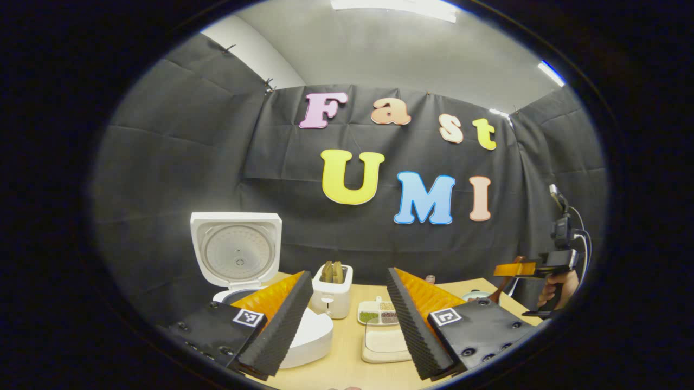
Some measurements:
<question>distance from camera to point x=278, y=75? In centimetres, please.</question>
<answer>Approx. 164 centimetres.</answer>
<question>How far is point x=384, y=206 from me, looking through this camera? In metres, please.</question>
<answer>Approx. 0.93 metres.</answer>
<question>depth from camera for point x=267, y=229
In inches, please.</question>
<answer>Approx. 18 inches.</answer>
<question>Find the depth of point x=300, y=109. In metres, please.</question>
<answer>Approx. 1.00 metres.</answer>
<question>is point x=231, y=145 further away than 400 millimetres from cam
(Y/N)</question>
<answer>Y.</answer>
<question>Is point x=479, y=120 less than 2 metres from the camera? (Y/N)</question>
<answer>Y.</answer>
